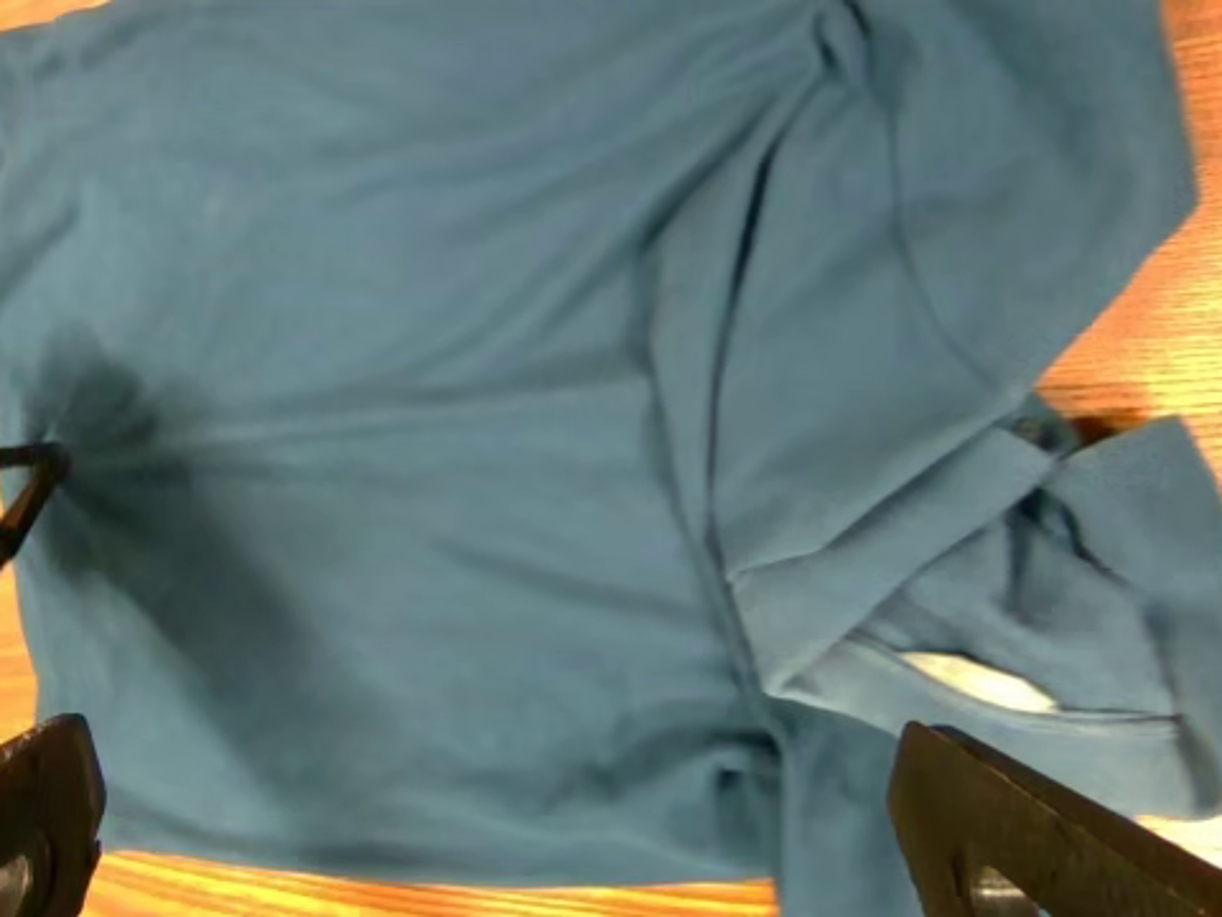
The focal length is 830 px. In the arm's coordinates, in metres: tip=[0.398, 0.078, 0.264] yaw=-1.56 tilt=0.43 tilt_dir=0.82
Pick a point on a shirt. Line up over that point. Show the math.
Shirt: at (469, 383)
Going straight down, the gripper lands at: (721, 457)
Gap right in the image ~ -0.116 m
Gap up in the image ~ 0.029 m
Image right, in the arm's axes = (cos(yaw), sin(yaw)) = (cos(-1.56), sin(-1.56)) = (0.011, -1.000)
Image up, in the arm's axes = (-sin(yaw), cos(yaw)) = (1.000, 0.011)
Move = gap right * image right + gap up * image up = -0.116 * (0.011, -1.000) + 0.029 * (1.000, 0.011) = (0.028, 0.116) m
Target = tip + move = (0.398, 0.078) + (0.028, 0.116) = (0.426, 0.194) m
Length of the move = sqrt(0.028**2 + 0.116**2) = 0.119 m
Lined up already (within 0.02 m)? 0.119 >= 0.02, so no
